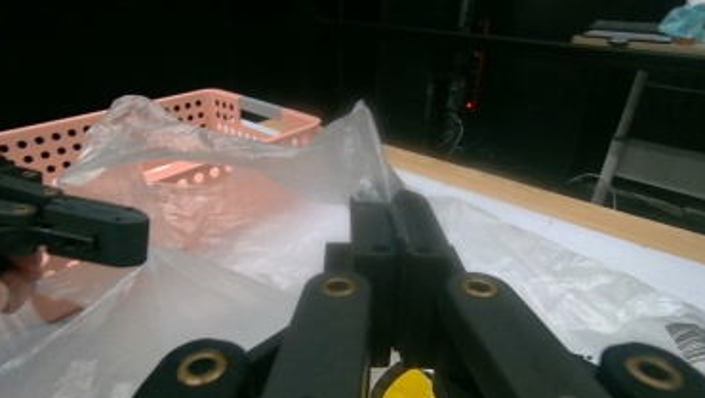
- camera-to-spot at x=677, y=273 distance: 13.1 inches.
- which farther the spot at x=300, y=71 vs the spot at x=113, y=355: The spot at x=300, y=71.
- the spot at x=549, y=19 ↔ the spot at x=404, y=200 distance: 77.3 inches.
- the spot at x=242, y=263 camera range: 13.1 inches.
